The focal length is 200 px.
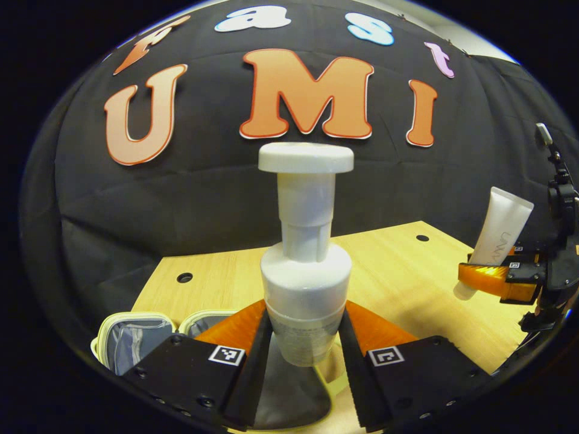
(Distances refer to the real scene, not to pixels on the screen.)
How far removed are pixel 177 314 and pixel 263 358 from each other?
457 millimetres

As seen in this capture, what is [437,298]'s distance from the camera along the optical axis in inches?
13.74

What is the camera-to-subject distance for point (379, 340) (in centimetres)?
7.5

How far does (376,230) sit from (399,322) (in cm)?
47.4

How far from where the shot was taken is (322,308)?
88 millimetres

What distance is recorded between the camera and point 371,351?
0.204 ft

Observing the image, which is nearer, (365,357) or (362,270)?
(365,357)

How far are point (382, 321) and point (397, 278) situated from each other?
454mm

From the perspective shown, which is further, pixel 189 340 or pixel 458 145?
pixel 458 145

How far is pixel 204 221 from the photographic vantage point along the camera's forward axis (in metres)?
0.572

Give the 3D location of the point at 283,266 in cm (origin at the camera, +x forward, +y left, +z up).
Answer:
(9.1, 0.3, -2.8)

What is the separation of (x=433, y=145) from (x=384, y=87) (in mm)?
345

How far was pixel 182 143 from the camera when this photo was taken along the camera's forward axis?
0.438 meters

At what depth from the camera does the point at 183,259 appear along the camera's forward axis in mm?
616

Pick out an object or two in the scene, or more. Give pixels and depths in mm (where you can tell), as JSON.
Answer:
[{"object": "tube", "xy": [500, 232]}, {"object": "open suitcase", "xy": [132, 337]}, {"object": "table", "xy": [403, 283], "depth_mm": 436}, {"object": "pump bottle", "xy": [305, 272], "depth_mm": 87}]

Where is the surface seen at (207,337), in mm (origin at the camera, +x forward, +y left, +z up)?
(81, 48, -76)

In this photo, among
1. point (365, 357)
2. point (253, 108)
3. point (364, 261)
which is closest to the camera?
point (365, 357)

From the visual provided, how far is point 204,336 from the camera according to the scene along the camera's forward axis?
82mm
